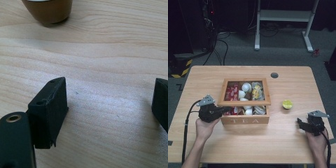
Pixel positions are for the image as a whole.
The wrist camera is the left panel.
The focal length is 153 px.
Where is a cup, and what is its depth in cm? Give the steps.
Pixel: (49, 10)
Edge pixels: (30, 13), (70, 13)
Size in pixels = 70 − 30 = 40 px
Real size ≈ 3.4 cm
Depth = focal length × real size / size in pixels = 153 × 3.4 / 40 = 13.0 cm
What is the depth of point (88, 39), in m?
0.138
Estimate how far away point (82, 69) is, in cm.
12.2
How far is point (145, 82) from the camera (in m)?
0.117
